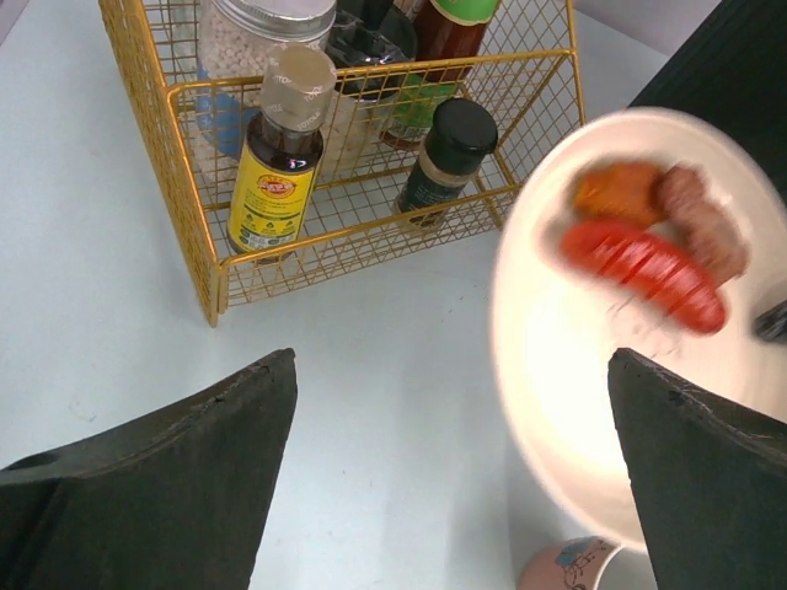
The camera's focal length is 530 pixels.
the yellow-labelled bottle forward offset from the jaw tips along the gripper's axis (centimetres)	13
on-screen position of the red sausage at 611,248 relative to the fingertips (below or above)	above
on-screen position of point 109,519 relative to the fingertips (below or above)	below
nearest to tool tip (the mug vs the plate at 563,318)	plate
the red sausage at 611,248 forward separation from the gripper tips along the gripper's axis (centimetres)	9
